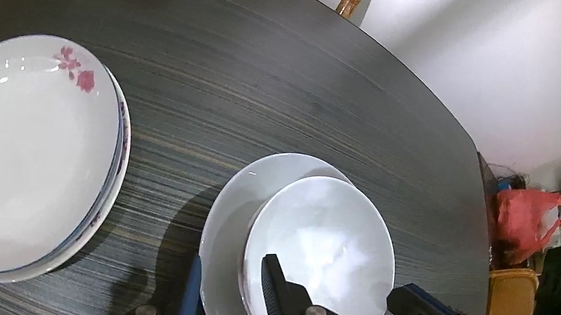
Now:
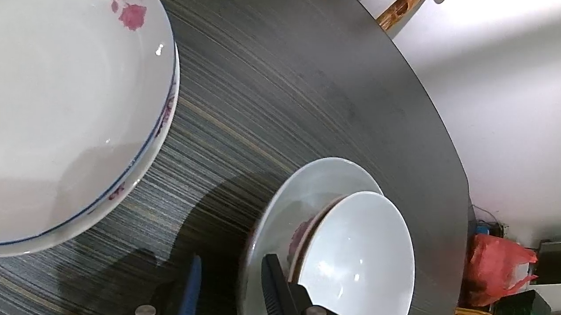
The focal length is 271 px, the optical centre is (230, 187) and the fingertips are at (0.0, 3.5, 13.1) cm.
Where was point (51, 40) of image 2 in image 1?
[29, 113]
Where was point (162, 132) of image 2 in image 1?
[123, 166]
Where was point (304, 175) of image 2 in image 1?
[248, 173]
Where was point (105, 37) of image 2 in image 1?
[68, 102]
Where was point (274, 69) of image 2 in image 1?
[227, 88]
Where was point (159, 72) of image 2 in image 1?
[112, 122]
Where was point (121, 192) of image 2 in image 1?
[99, 218]
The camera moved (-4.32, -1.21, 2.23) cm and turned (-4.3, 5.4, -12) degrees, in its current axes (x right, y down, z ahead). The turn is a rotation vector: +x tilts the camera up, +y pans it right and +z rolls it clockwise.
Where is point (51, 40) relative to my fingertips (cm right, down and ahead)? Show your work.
In image 1: (29, 113)
Lens distortion: too large to triangulate
Depth by eye ≈ 11.5 cm
Right of the camera ≈ -10.4 cm
Down from the camera ≈ -8.6 cm
From the fingertips = (right, down, depth) − fingertips = (-10.4, -8.6, 11.5) − (0.0, 3.5, 13.1) = (-10.4, -12.1, -1.6) cm
Between the fingers? no
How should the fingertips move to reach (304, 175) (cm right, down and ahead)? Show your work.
In image 1: (248, 173)
Lens distortion: small
Without the rotation = (248, 173) rotated by (4.3, -5.4, 12) degrees = (227, 154)
Disparity in x = 227 − 304 = -77 px
Pixels from centre = 227 − 230 = -3 px
Depth = (focal length × move right − pixels from centre × move ahead) / disparity = (271 × (-4.32) − (-3) × 2.23) / (-77) = (-1170.72 − (-6.69)) / (-77) = -1164.03 / (-77) = 15.1 cm
Right of the camera ≈ 4.3 cm
Down from the camera ≈ -0.7 cm
From the fingertips = (right, down, depth) − fingertips = (4.3, -0.7, 15.1) − (0.0, 3.5, 13.1) = (4.3, -4.2, 2.0) cm
Between the fingers? no
